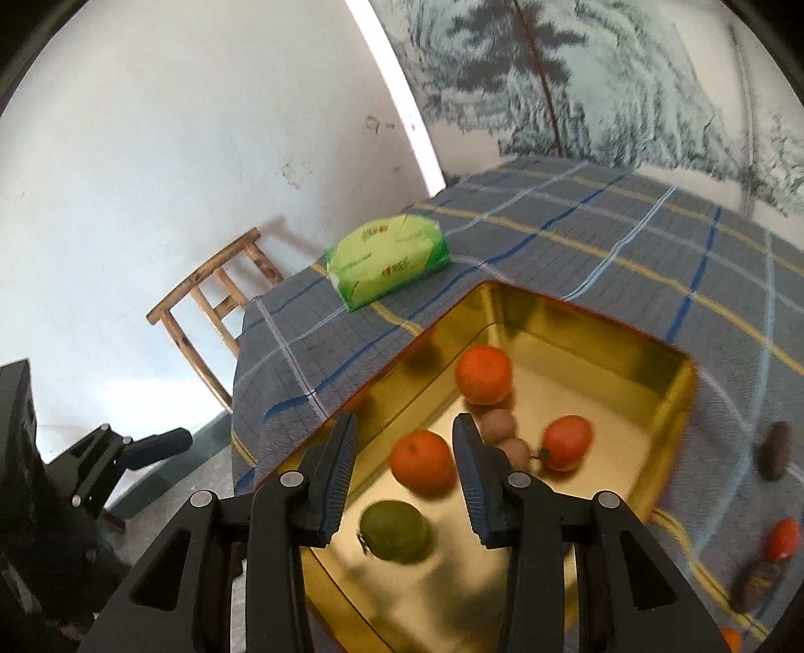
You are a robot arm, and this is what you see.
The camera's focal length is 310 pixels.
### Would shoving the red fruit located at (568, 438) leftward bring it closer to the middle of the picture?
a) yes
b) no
a

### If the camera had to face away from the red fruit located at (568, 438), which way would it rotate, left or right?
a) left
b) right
a

